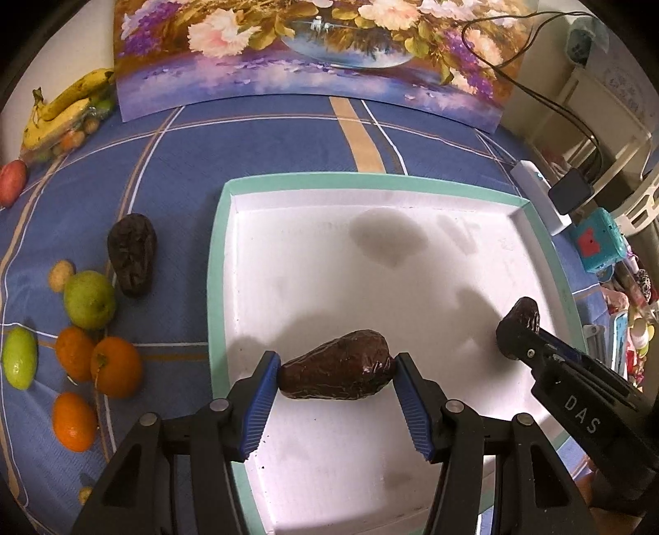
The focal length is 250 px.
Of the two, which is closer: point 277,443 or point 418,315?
point 277,443

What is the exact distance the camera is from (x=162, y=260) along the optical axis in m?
0.140

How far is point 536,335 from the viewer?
0.357ft

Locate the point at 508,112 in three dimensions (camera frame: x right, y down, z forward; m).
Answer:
(0.375, -0.382, 0.344)

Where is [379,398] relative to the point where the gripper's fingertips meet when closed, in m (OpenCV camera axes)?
(0.026, 0.027, 0.002)

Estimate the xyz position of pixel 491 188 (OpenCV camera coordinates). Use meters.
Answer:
(0.187, -0.120, 0.240)

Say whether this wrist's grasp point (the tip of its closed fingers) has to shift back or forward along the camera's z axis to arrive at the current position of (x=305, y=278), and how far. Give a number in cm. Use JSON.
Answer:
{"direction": "forward", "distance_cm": 2.2}

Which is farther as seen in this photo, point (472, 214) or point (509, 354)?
point (472, 214)

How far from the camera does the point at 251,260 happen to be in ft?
0.492

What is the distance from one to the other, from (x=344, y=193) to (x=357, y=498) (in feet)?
0.642

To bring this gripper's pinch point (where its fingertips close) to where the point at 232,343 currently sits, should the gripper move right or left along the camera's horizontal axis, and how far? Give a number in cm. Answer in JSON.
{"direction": "left", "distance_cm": 5.4}

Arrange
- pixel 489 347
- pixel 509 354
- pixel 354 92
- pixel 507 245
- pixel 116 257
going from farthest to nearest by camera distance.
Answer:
pixel 354 92, pixel 507 245, pixel 489 347, pixel 509 354, pixel 116 257

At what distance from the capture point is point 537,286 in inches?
7.57

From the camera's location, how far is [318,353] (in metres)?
0.111

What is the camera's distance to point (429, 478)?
0.117 metres

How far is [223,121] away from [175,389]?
24.9 centimetres

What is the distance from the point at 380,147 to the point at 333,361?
201mm

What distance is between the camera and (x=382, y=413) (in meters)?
0.129

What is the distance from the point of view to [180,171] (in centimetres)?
16.8

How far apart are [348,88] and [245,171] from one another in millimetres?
201

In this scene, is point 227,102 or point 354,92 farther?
point 354,92

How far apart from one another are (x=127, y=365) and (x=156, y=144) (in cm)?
21.7

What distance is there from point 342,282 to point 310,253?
28 millimetres

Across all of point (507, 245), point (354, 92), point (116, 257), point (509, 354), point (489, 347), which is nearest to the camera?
point (116, 257)

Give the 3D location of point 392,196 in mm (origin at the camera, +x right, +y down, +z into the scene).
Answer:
(45, -70, 179)

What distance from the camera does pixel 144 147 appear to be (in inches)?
6.89

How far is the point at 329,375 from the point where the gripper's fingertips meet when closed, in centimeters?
2.7
